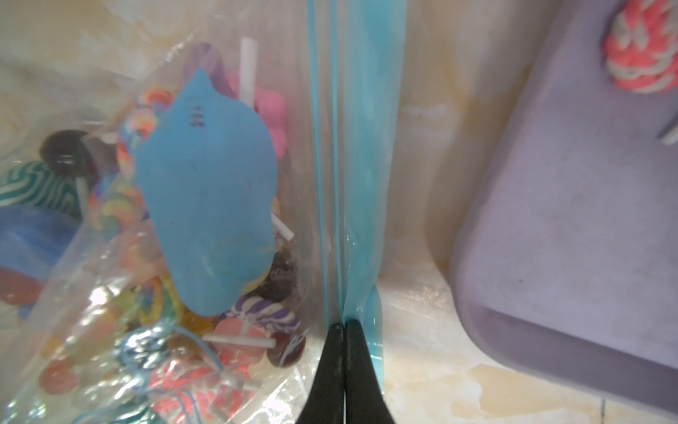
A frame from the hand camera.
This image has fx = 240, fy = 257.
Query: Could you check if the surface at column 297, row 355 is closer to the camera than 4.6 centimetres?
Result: No
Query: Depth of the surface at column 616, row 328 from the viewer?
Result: Approximately 8.5 centimetres
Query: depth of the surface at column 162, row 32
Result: Approximately 6.9 centimetres
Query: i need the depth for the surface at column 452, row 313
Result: Approximately 9.0 centimetres
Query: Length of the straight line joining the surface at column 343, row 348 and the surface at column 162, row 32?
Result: Approximately 10.6 centimetres
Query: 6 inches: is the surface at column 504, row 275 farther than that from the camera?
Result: No
